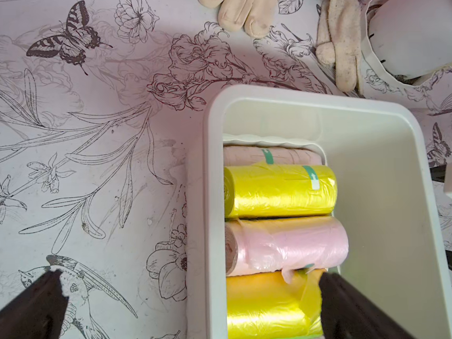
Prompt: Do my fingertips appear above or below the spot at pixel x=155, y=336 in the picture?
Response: above

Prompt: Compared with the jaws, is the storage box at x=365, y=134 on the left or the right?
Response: right

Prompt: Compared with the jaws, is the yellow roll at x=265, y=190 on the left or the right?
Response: right

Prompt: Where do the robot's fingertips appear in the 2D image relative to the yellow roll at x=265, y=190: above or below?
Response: below

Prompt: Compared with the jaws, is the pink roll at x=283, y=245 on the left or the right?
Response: right

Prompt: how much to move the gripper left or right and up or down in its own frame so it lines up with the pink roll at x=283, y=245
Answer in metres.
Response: 0.083 m right, 0.106 m down

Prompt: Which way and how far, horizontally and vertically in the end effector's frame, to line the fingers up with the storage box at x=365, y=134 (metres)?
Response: 0.180 m right, 0.035 m down

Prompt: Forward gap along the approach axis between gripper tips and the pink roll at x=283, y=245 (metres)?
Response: roughly 0.115 m

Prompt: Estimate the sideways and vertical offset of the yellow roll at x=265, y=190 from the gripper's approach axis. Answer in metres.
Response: 0.068 m right, 0.069 m down

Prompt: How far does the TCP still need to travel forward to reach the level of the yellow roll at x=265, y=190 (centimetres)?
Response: roughly 14.3 cm

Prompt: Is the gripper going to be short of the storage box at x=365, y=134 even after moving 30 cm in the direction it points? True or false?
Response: false

